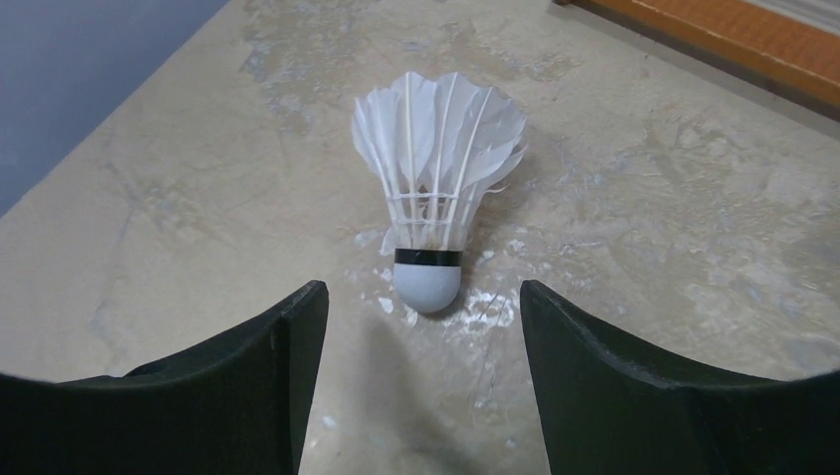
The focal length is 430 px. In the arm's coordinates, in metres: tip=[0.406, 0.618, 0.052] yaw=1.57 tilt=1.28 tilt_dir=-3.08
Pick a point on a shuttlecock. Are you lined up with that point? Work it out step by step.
Shuttlecock: at (439, 128)
Going straight down, the gripper lands at: (430, 296)
Gap right in the picture ~ 0.010 m
Gap up in the picture ~ 0.051 m
Picture right, in the arm's axes = (cos(yaw), sin(yaw)) = (cos(1.57), sin(1.57)) = (0.001, 1.000)
Picture up, in the arm's axes = (-sin(yaw), cos(yaw)) = (-1.000, 0.001)
Move = gap right * picture right + gap up * picture up = 0.010 * (0.001, 1.000) + 0.051 * (-1.000, 0.001) = (-0.051, 0.010) m
Goal = tip + move = (0.406, 0.618) + (-0.051, 0.010) = (0.355, 0.628) m
Length of the move = sqrt((-0.051)**2 + 0.010**2) = 0.052 m
Lined up (within 0.02 m)? 0.052 >= 0.02, so no
